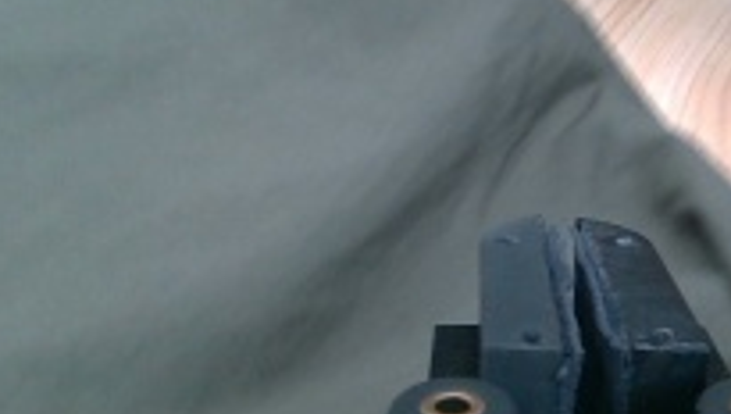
the shorts @ (98, 173) z distance from camera (centimetres) = 18.2
depth of pixel (247, 365) (centimetres) = 16.2
farther-by pixel (304, 66) vs pixel (654, 283) (centimetres) = 11.7
pixel (140, 130) range from camera (centimetres) = 18.9
pixel (501, 219) z-depth (centimetres) = 18.8
